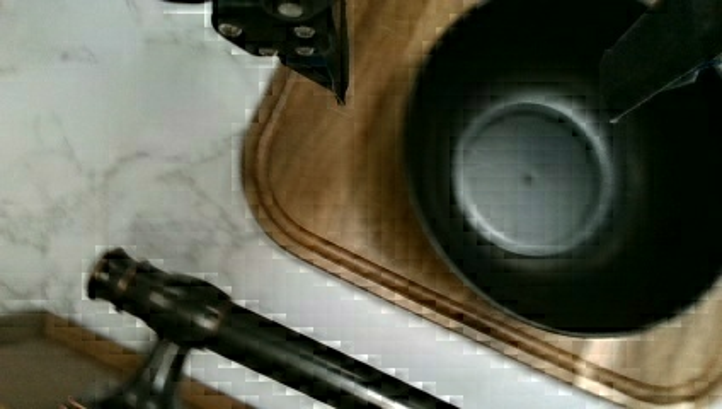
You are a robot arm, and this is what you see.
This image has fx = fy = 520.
**Estimate the distance that separates the surface at column 263, row 295 and the surface at column 632, row 241. Measure in cm. Answer in a sentence.**
That's roughly 20.7 centimetres.

**How far is the surface at column 280, row 271 from where the picture was taken? Measure in cm. Tell me briefly.**
Estimated at 30.5 centimetres.

**Depth reading at the surface at column 324, row 305? Measure in cm. Answer in a sentence.**
The surface at column 324, row 305 sits about 30.3 centimetres away.

**For this image, determine the depth of the surface at column 395, row 336. Measure in cm. Tell me briefly.**
30.3 centimetres, roughly.

**Any idea how far the surface at column 571, row 86 is from the surface at column 324, row 305? Measure in cm. Tell me briefly.**
Looks like 19.1 centimetres.

**How far does the camera sit from the surface at column 263, row 295? Measure in cm. Answer in a sentence.**
The depth is 30.2 centimetres.

**Find the distance between the surface at column 571, row 86 and the camera. Measure in cm. Tell me briefly.**
30.5 centimetres.

